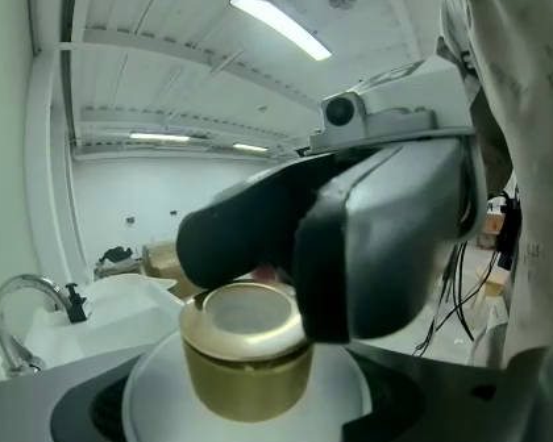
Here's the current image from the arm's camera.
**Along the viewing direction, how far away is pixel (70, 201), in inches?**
77.9 inches.

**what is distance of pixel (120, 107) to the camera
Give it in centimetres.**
245.9 centimetres.

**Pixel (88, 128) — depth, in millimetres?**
2479 millimetres.

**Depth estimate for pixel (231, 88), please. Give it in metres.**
2.909 metres.

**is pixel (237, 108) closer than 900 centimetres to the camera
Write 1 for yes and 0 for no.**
1

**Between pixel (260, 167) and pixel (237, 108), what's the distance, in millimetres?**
2883 millimetres.

